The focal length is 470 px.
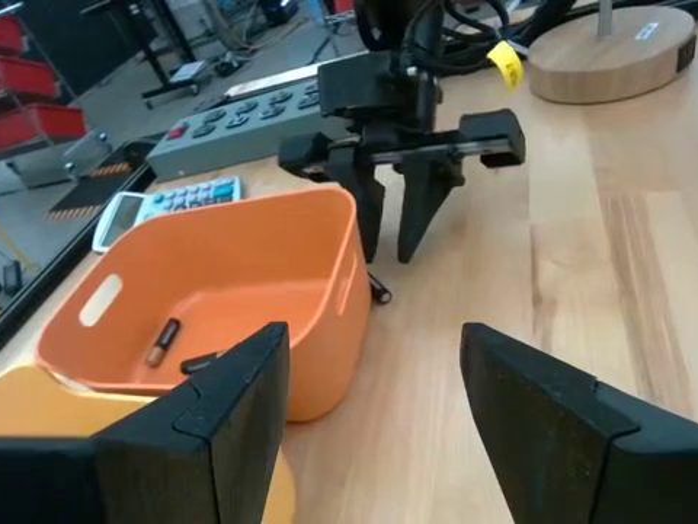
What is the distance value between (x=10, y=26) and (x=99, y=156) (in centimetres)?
116.7

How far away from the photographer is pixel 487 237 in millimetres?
355

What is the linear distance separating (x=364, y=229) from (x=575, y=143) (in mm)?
205

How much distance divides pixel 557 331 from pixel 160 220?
296mm

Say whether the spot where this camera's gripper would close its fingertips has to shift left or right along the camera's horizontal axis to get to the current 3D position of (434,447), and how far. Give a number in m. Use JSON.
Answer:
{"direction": "right", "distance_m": 0.037}

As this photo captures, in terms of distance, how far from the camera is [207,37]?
5.547 m

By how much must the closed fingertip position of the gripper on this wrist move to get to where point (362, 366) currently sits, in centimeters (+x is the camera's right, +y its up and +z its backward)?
(0.1, -4.6, -19.2)

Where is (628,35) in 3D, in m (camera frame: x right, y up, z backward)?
(0.267, 0.216, -0.455)

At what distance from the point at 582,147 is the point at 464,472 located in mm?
297

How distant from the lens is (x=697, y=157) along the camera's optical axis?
0.347 metres

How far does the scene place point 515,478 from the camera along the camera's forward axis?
83 millimetres

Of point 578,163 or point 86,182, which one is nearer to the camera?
point 578,163

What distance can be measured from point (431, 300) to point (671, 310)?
0.137m

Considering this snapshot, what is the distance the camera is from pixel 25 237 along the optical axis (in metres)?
3.415

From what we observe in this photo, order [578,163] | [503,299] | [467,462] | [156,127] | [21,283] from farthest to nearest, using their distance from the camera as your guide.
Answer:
[156,127]
[21,283]
[578,163]
[503,299]
[467,462]

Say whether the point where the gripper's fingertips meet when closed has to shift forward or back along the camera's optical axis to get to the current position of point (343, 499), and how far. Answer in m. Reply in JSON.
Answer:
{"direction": "forward", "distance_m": 0.131}

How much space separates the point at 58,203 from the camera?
3.763 metres

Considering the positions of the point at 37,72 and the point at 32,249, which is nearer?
the point at 32,249

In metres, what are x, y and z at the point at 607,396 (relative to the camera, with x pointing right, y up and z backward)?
(0.038, -0.020, -0.070)

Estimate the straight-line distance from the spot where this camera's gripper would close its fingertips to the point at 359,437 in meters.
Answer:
0.174

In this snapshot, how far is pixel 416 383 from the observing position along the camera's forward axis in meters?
0.279

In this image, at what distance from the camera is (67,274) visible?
53.6 centimetres

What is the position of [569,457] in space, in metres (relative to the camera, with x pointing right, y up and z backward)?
(0.031, -0.028, -0.067)

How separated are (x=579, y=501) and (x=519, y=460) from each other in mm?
16

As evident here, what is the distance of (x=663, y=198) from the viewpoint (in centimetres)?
32.8

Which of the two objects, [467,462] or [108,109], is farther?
[108,109]

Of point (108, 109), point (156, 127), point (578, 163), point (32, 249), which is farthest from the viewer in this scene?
point (108, 109)
